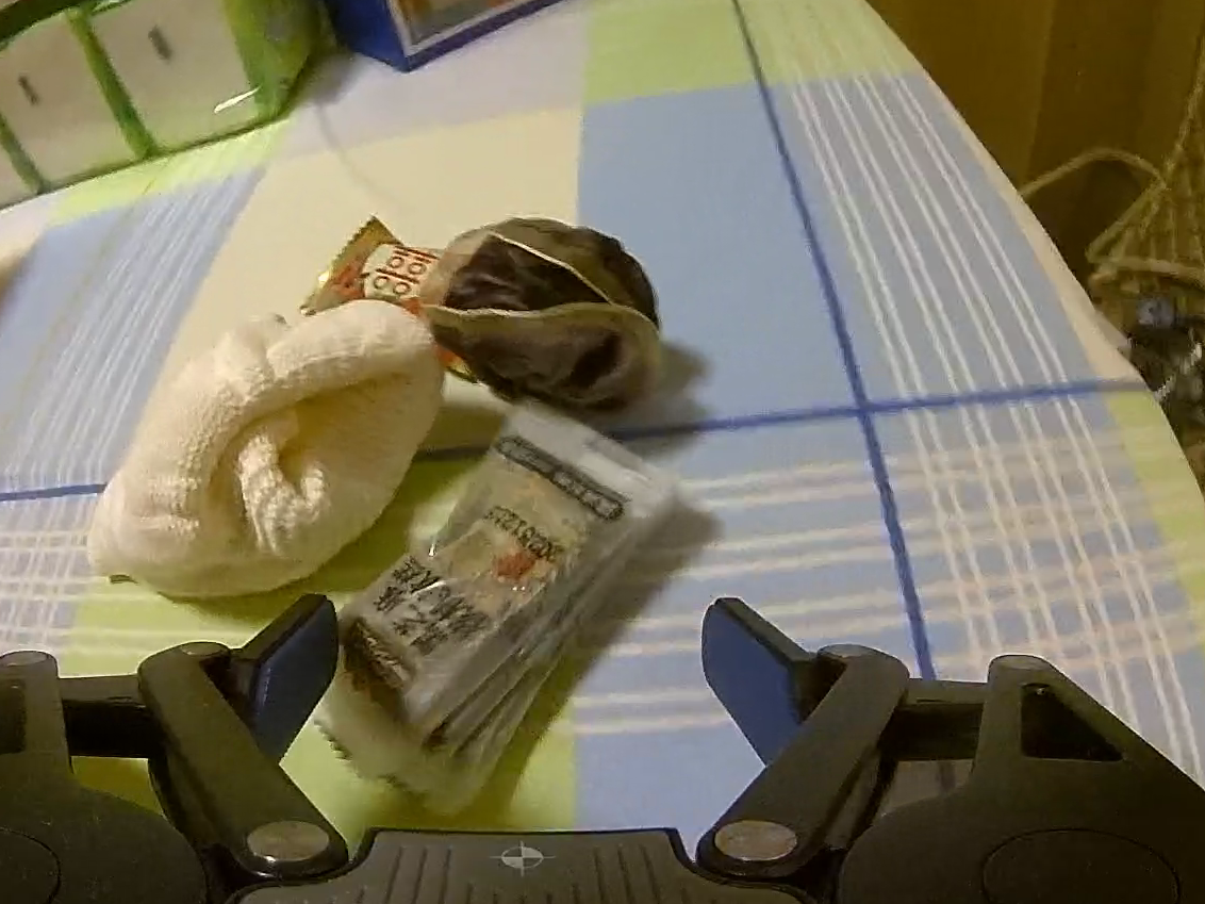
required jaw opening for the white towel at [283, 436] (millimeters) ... 58
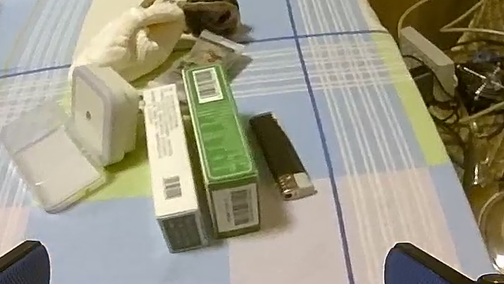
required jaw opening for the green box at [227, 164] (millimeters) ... 31
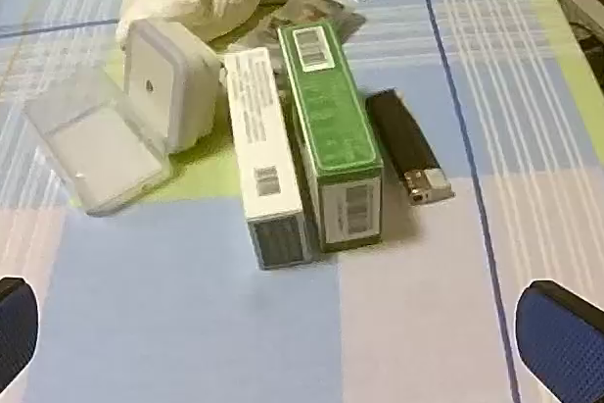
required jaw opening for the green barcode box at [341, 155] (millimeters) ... 33
